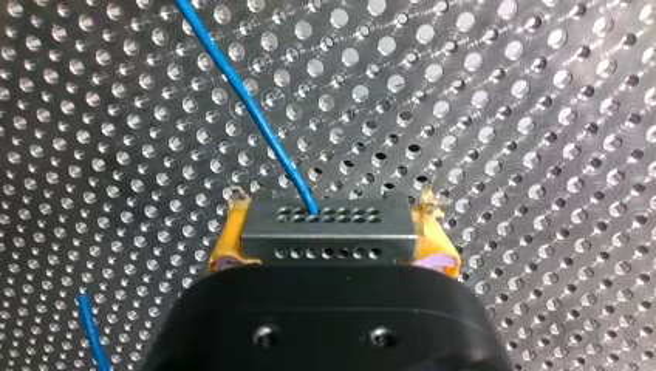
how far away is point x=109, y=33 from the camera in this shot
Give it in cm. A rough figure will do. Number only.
27

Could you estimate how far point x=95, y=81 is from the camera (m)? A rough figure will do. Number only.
0.28

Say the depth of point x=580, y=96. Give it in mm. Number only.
238

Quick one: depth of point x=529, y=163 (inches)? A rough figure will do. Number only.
10

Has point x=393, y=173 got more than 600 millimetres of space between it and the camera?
no

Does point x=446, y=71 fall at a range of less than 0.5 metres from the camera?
yes

